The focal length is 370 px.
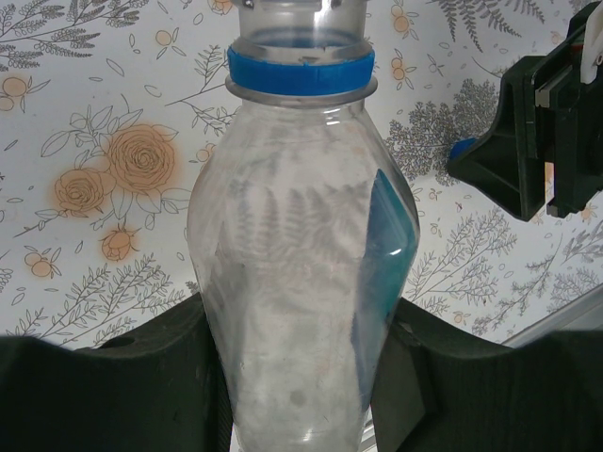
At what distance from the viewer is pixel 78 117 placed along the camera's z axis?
0.728ft

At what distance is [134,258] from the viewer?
239mm

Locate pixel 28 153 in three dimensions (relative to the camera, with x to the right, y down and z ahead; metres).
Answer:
(-0.159, -0.043, 0.216)

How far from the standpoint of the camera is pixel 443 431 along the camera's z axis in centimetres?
6.5

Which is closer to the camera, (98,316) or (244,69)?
(244,69)

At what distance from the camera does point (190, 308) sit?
95 mm

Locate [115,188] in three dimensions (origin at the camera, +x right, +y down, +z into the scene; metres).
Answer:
(-0.115, -0.024, 0.232)

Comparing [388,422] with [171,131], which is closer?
[388,422]

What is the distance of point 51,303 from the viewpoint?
0.227m

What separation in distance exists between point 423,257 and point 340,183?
0.815ft

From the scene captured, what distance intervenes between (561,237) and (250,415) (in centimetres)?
36.1

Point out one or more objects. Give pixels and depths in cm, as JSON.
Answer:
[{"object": "uncapped bottle", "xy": [297, 235], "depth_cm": 7.6}]

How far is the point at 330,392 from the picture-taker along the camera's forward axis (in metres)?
0.096

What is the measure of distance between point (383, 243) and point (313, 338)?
27mm

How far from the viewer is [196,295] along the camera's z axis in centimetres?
10.4

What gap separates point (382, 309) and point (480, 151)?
20.6 centimetres

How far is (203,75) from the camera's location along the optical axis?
0.241m

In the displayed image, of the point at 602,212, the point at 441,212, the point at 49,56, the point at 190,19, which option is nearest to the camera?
the point at 49,56
